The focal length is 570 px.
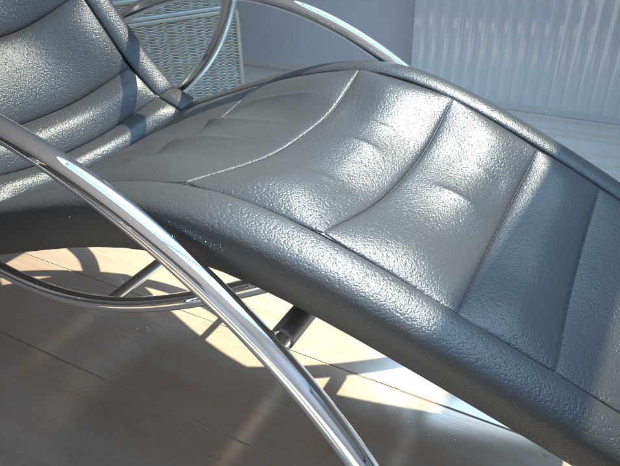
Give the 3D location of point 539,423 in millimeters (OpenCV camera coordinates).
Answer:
(240, 199, 599)

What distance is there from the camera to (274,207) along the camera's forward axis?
0.71m

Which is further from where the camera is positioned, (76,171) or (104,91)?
(104,91)

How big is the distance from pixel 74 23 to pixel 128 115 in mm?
245

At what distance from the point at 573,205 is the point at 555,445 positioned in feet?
1.56

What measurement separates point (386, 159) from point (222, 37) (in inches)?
26.8

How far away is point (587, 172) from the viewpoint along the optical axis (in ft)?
3.38

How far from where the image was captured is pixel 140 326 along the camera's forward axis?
1338mm

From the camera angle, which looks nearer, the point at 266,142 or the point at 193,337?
the point at 266,142

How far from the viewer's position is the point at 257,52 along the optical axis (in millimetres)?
3084

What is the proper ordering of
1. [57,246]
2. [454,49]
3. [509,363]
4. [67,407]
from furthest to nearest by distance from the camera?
[454,49] > [67,407] > [57,246] > [509,363]

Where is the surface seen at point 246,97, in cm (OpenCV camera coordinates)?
(-13, -29, 123)

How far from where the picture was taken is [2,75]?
1.22 metres

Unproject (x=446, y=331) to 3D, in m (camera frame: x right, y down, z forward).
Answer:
(0.15, 0.11, 0.62)

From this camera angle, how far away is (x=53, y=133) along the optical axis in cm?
124

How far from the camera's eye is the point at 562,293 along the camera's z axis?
2.57 feet

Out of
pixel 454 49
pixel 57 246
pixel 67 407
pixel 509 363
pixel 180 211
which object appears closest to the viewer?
pixel 509 363

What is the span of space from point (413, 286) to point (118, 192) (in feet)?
1.18

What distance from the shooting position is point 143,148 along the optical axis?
1.15 metres

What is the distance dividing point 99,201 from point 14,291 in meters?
0.98

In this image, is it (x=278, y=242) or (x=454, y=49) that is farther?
(x=454, y=49)

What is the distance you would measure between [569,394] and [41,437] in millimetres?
933

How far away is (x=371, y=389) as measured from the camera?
1.16 m
